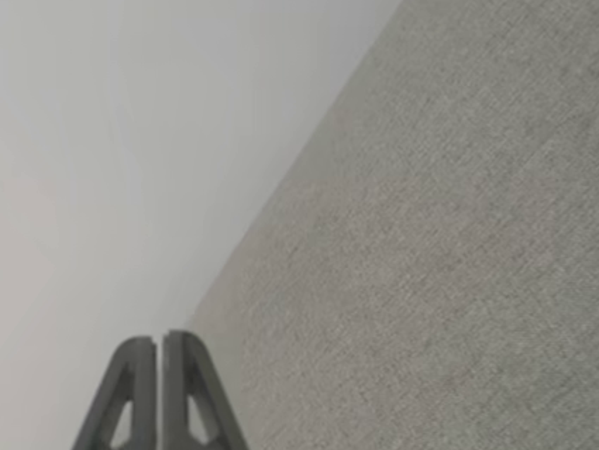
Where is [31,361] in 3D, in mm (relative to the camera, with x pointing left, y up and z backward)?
(284, -147, -705)

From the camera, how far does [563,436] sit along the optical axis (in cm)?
20.5

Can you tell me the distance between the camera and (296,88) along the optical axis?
0.614 metres

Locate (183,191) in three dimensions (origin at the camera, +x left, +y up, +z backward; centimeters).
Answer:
(10.7, 3.2, -64.2)

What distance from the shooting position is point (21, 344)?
690 millimetres

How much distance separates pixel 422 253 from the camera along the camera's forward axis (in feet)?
0.924

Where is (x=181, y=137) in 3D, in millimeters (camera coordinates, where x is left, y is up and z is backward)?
(105, 78, -614)

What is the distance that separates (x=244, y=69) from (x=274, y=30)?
40mm

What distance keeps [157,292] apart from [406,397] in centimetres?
47.4

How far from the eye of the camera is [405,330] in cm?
27.0

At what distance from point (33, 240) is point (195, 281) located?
0.545 ft

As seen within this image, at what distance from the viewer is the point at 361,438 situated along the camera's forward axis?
0.868ft

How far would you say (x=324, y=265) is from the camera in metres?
0.339

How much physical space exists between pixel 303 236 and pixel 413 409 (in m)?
0.139

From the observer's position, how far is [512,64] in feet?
0.944

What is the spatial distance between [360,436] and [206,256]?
43.5cm

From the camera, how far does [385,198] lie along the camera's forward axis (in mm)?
319

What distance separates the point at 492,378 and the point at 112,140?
1.471 feet
